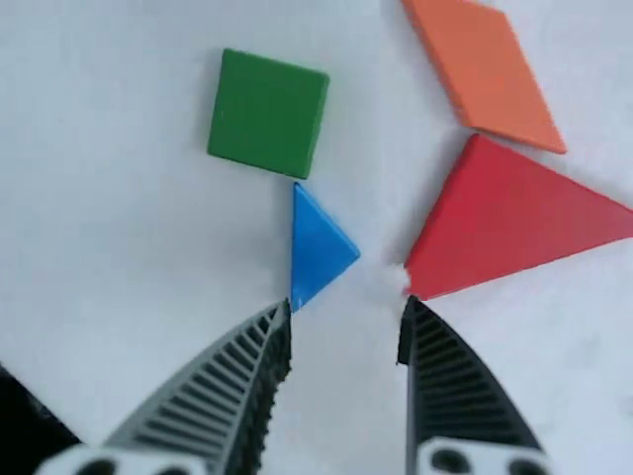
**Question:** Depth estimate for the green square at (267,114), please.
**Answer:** 5.8 inches

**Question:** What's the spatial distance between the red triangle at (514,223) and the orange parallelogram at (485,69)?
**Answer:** 2.0 inches

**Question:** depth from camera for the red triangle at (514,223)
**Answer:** 5.9 inches

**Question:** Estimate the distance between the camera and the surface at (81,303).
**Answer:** 6.9 inches

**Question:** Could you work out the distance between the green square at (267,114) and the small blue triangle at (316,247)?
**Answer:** 1.9 inches

